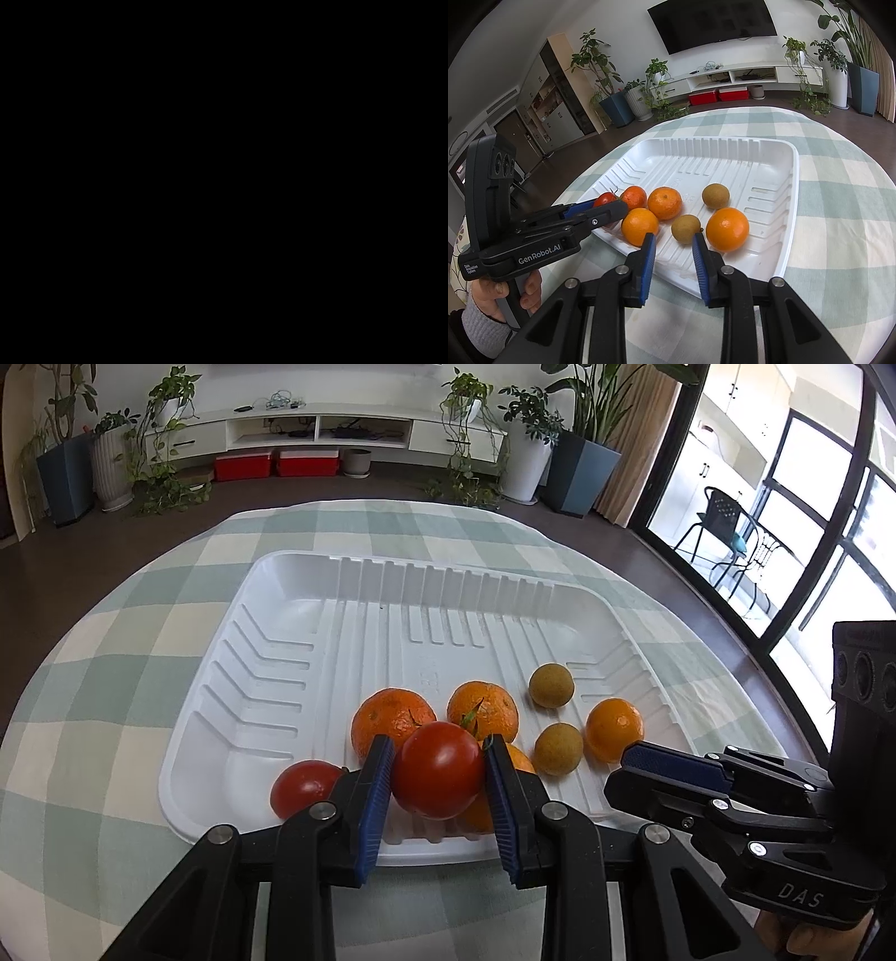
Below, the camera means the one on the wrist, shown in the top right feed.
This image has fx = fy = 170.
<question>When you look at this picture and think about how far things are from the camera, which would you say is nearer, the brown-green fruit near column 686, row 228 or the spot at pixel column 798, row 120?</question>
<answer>The brown-green fruit near column 686, row 228 is closer to the camera.</answer>
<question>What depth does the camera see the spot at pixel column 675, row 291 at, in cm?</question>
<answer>The camera is 13.3 centimeters from the spot at pixel column 675, row 291.</answer>
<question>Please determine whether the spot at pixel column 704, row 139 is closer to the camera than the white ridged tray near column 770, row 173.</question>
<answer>No.</answer>
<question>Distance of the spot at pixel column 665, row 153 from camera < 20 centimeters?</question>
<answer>No.</answer>
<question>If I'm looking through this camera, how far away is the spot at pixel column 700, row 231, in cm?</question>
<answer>The camera is 16.3 centimeters from the spot at pixel column 700, row 231.</answer>
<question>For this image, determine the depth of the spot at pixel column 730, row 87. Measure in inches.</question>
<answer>Approximately 63.8 inches.</answer>
